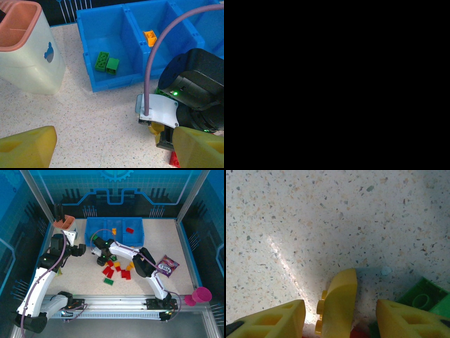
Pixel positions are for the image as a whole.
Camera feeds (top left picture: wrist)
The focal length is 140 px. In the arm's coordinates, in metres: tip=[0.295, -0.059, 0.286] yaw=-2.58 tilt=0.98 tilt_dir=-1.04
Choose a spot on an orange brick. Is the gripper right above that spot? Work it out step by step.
Orange brick: pixel (150, 37)
Spot straight below the gripper: (109, 152)
Gap right in the image ~ 0.134 m
Gap up in the image ~ 0.349 m
Image right, in the arm's axes = (cos(yaw), sin(yaw)) = (cos(-2.58), sin(-2.58)) = (-0.846, -0.533)
Image up, in the arm's axes = (-sin(yaw), cos(yaw)) = (0.533, -0.846)
Move = gap right * image right + gap up * image up = 0.134 * (-0.846, -0.533) + 0.349 * (0.533, -0.846) = (0.073, -0.367) m
Goal = tip + move = (0.295, -0.059) + (0.073, -0.367) = (0.368, -0.426) m
Distance to move = sqrt(0.073**2 + (-0.367)**2) = 0.374 m
Lined up (within 0.02 m)? 0.374 >= 0.02, so no
